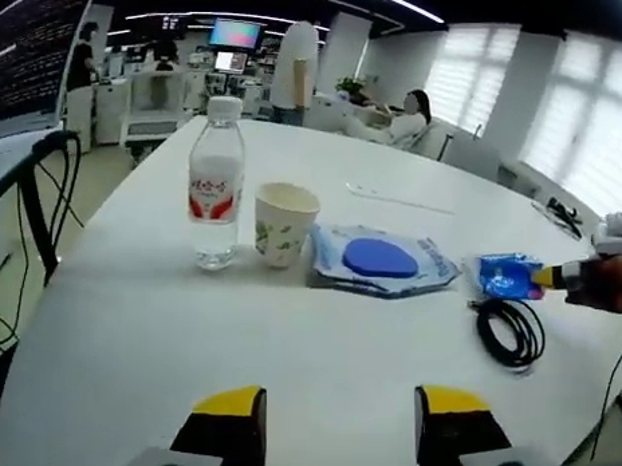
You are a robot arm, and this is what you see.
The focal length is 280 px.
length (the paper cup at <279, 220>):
9.1 centimetres
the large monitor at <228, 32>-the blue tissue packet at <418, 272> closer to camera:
The blue tissue packet
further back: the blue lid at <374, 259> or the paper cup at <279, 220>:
The blue lid
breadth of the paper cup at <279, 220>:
5.6 centimetres
